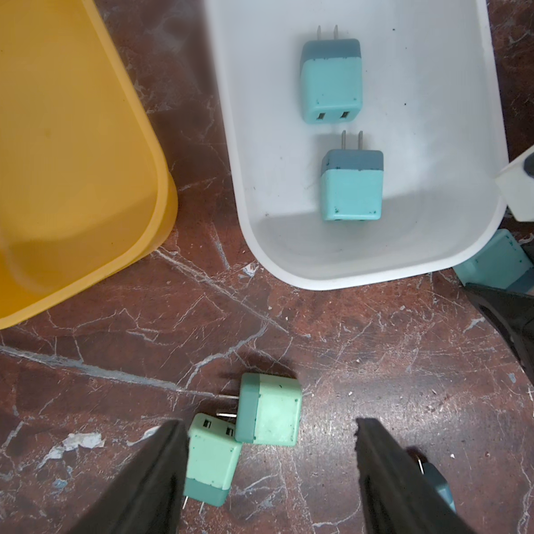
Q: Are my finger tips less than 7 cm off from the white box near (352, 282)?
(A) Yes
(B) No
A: (B)
